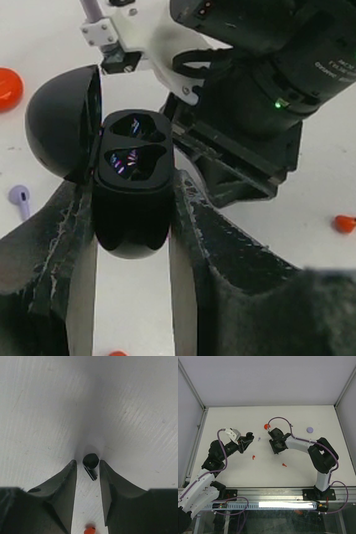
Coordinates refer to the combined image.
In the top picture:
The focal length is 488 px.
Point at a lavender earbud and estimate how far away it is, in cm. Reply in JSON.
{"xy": [20, 197], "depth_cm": 40.6}
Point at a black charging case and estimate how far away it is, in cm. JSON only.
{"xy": [133, 174], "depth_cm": 12.6}
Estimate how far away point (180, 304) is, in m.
0.099
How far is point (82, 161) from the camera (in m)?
0.119
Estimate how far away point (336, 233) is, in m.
0.402
